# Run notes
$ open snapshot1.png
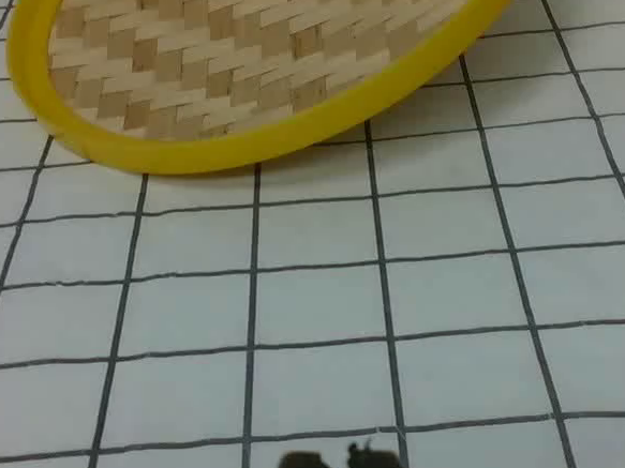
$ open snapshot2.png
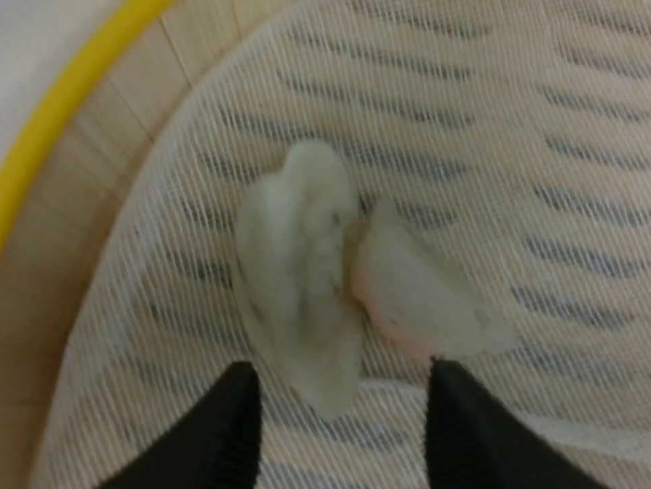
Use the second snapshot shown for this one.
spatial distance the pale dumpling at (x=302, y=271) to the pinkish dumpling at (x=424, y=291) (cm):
3
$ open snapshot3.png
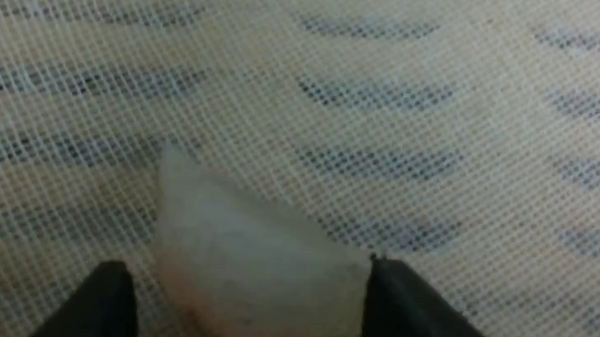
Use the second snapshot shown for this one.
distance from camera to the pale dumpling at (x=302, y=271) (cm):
14
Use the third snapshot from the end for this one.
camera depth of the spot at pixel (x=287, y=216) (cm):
39
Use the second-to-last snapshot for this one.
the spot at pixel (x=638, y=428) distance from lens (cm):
14
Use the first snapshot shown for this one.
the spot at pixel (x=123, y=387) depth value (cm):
33
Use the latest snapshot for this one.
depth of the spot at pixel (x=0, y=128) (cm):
13
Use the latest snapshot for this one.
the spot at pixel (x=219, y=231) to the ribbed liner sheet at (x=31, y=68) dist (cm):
5
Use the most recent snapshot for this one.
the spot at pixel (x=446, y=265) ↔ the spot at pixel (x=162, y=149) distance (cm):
5
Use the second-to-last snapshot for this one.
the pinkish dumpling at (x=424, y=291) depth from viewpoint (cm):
14
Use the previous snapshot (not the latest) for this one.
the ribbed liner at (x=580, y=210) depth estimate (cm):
15
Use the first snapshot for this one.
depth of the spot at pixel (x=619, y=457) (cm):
28
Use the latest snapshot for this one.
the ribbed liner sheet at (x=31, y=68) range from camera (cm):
13
